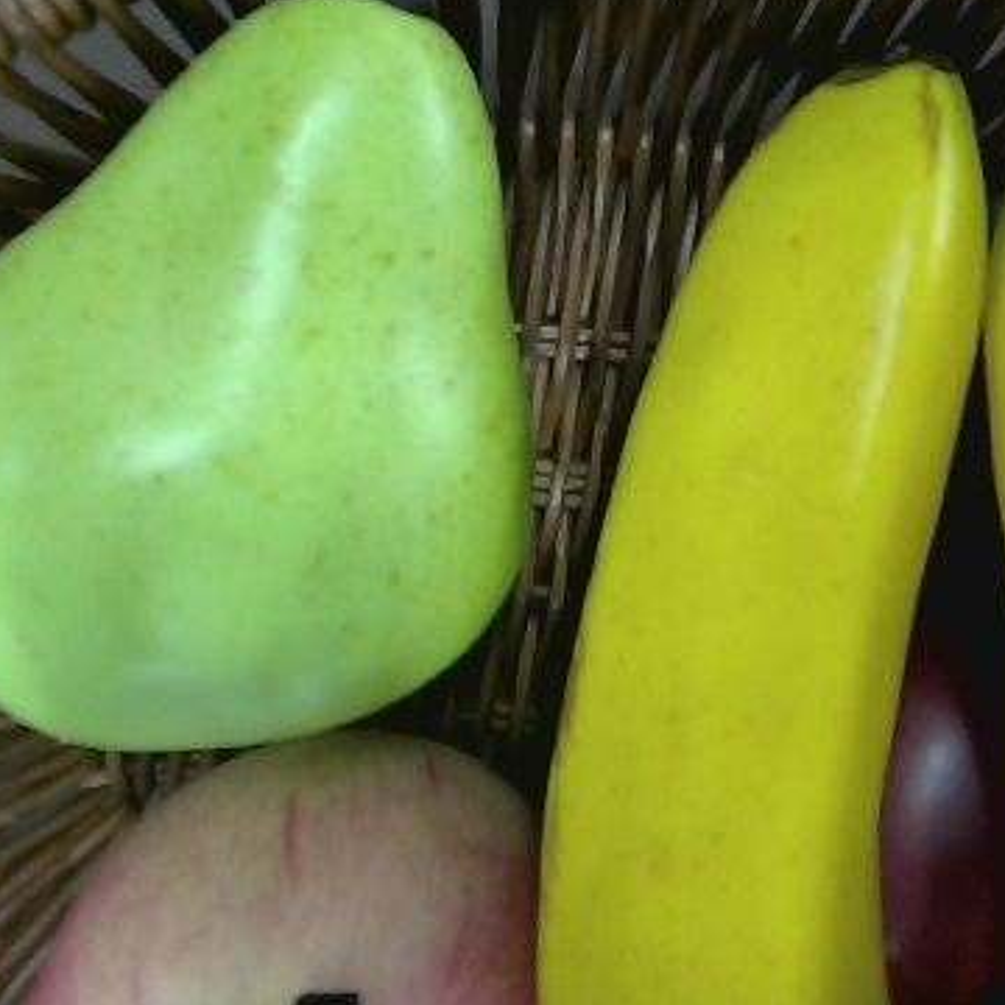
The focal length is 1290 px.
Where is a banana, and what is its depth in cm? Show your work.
Pixel: (791, 431)
Opposite edges: (608, 518), (923, 561)
Span in pixels = √((923 − 608)² + (561 − 518)²) = 318 px
Real span ≈ 3.4 cm
Distance from the camera = focal length × real span / span in pixels = 1290 × 3.4 / 318 = 13.8 cm
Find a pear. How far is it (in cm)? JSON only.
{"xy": [202, 459], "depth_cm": 13.1}
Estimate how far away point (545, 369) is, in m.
0.190
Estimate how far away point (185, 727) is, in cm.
14.1
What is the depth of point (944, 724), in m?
0.148
